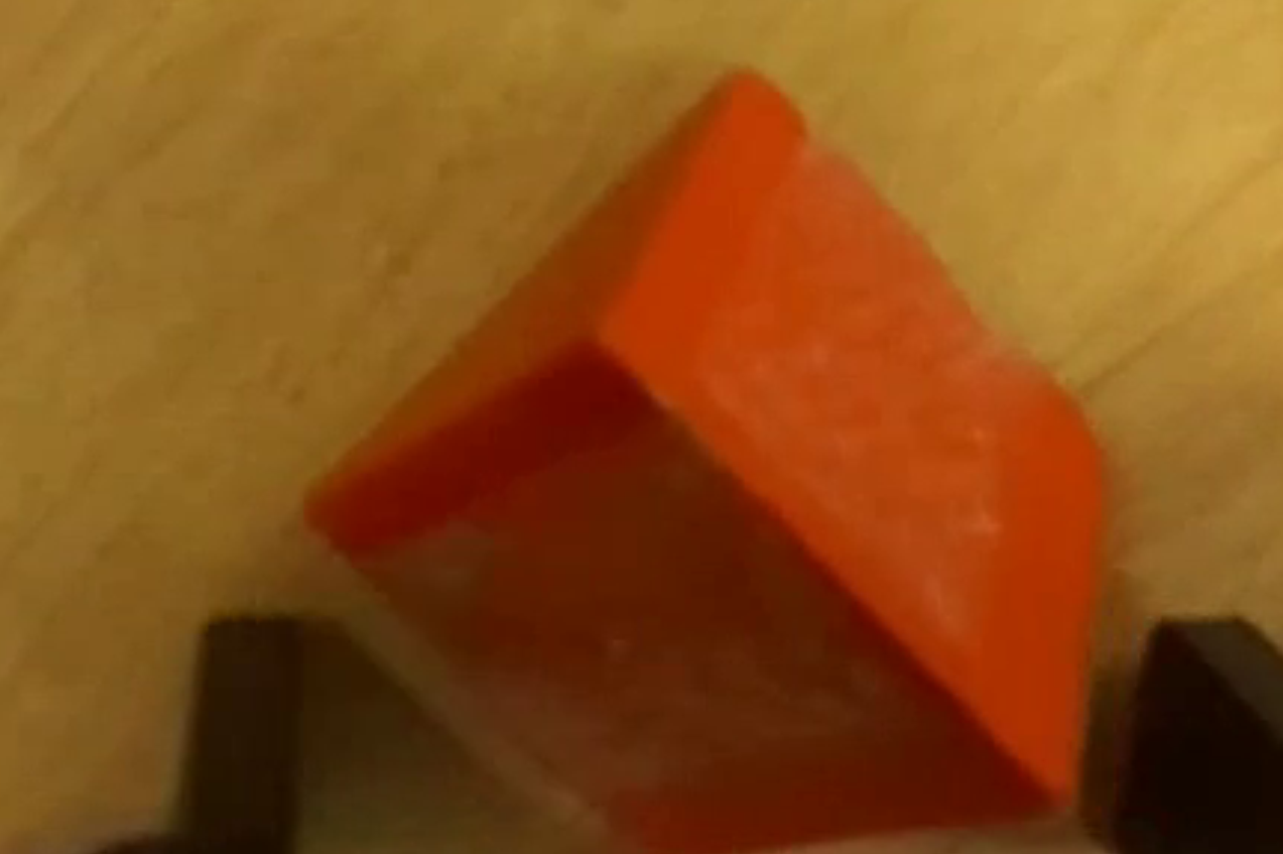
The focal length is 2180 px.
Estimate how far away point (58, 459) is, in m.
0.161
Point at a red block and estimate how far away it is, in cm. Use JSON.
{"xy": [715, 510], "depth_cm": 11.8}
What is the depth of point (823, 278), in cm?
13.3
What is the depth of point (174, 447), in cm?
16.1
